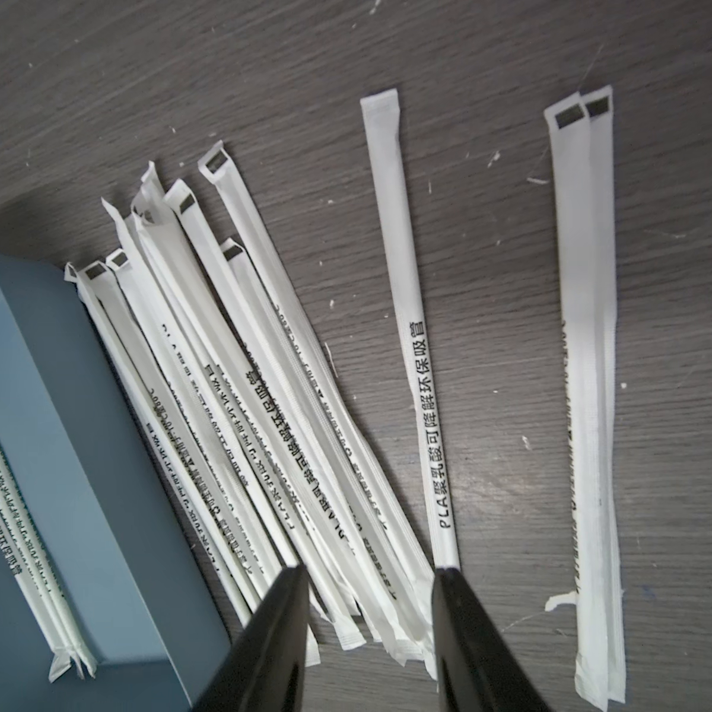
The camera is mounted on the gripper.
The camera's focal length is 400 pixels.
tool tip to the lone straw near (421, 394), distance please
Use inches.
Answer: 3.6 in
